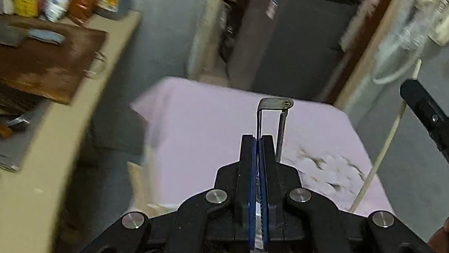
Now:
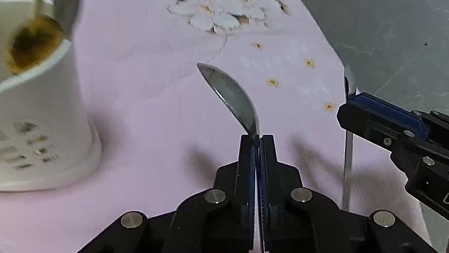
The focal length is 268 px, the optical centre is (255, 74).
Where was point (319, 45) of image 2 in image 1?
[382, 205]
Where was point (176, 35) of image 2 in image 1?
hidden
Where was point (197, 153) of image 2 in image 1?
out of view
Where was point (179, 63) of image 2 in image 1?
hidden
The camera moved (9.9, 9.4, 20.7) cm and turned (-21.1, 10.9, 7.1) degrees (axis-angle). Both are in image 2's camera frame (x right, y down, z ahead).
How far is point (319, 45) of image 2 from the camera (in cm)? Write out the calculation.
Same point in image 1: (382, 205)
Lens distortion: too large to triangulate
Depth by eye ~ 38.0 cm
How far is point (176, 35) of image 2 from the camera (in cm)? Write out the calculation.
Same point in image 1: hidden, so can't triangulate
Depth by eye ~ 29.8 cm
